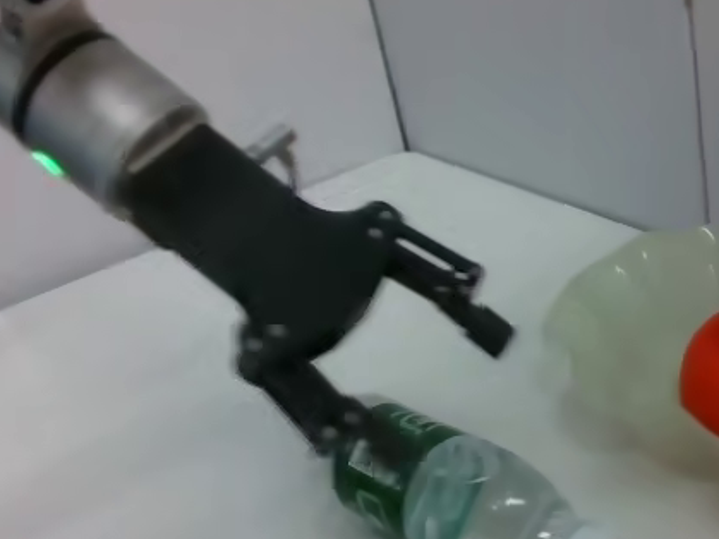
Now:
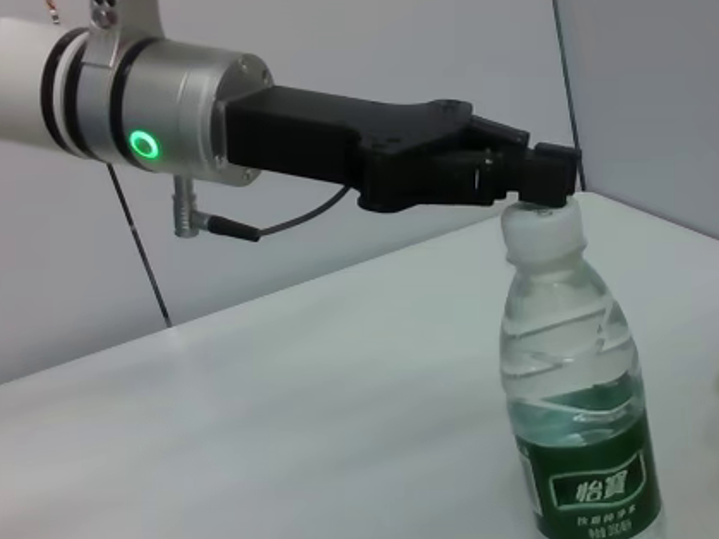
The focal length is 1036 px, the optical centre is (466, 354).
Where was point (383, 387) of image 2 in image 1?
[225, 357]
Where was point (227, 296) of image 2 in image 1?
[50, 275]
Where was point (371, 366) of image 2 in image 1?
[211, 337]
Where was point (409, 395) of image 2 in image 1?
hidden
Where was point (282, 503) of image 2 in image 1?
[135, 480]
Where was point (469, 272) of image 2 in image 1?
hidden
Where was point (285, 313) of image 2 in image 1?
[115, 289]
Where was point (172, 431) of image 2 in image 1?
[9, 419]
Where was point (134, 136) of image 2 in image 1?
moved
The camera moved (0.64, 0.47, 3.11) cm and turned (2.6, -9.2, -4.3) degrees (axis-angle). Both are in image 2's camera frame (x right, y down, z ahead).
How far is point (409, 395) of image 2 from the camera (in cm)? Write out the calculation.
Same point in image 1: hidden, so can't triangulate
Depth by eye ≈ 67.9 cm
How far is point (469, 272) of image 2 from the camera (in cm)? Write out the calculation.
Same point in image 1: hidden, so can't triangulate
Depth by eye ≈ 85.6 cm
